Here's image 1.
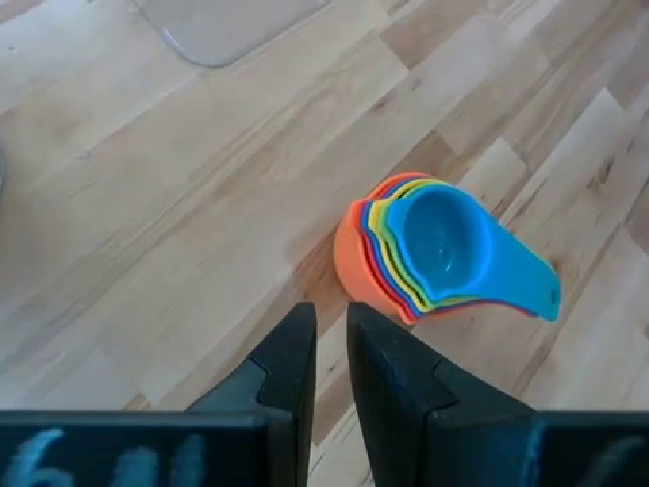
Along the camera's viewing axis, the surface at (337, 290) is 11.4 in out.
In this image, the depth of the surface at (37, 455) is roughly 1.3 in.
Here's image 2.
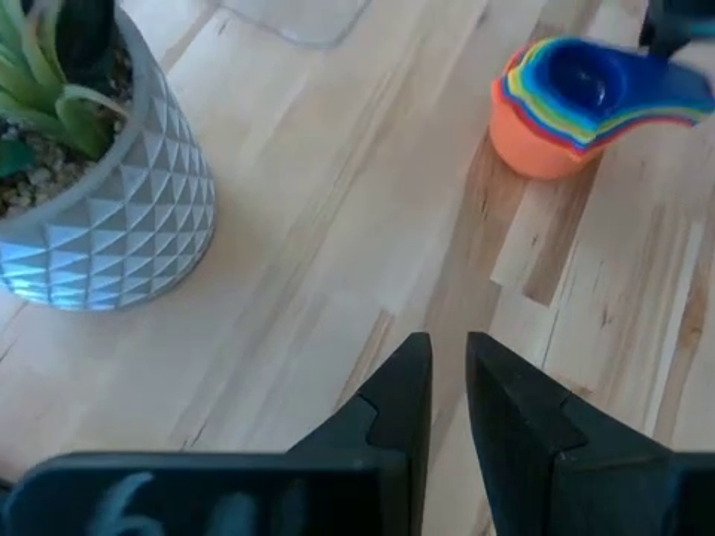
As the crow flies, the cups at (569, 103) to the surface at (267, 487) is 11.7 in.
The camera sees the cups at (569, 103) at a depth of 10.9 in.
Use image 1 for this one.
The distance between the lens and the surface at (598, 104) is 16.9 in.
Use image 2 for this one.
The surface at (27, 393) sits 11.4 in from the camera.
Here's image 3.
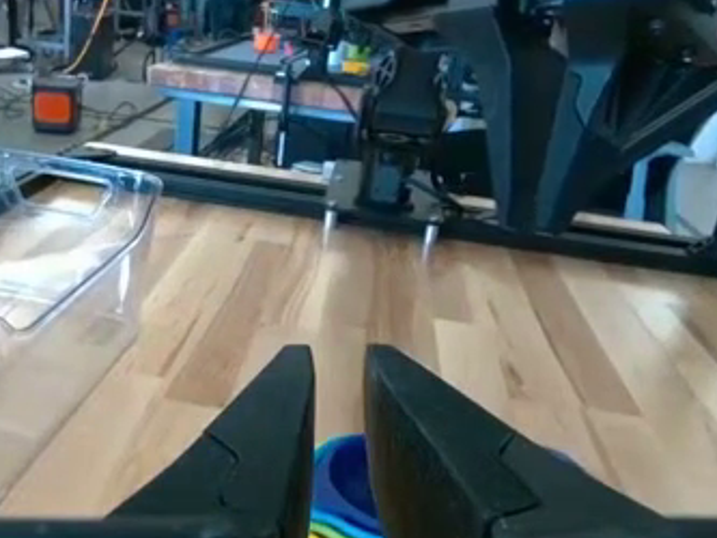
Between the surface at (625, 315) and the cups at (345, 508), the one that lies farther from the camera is the surface at (625, 315).
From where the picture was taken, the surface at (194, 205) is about 29.4 in away.
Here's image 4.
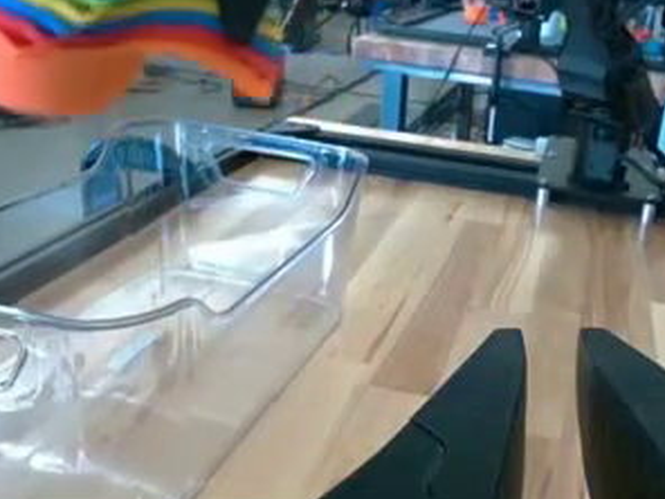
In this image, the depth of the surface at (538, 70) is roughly 65.2 in.
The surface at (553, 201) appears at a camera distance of 28.3 in.
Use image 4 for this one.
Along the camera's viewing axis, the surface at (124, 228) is 24.4 in out.
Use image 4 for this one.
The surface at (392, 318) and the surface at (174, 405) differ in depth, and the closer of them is the surface at (174, 405).
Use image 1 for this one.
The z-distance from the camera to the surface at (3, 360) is 8.4 in.
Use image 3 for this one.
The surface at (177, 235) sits 25.9 in from the camera.
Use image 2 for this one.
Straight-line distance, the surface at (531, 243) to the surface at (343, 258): 5.1 in.
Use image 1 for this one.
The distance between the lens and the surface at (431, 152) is 13.5 in.
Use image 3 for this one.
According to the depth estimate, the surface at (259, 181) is 31.1 in from the camera.
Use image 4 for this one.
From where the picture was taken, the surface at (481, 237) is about 24.9 in away.
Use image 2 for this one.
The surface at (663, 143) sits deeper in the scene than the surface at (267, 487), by 12.4 in.
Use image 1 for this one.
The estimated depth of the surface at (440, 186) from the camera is 10.0 in.
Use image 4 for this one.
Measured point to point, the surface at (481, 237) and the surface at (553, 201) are 5.3 in apart.
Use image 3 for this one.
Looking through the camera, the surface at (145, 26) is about 168.0 in away.
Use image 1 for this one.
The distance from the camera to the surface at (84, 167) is 9.7 in.
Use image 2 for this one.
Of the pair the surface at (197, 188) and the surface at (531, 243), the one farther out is the surface at (531, 243).
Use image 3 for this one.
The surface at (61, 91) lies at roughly 140.5 in from the camera.
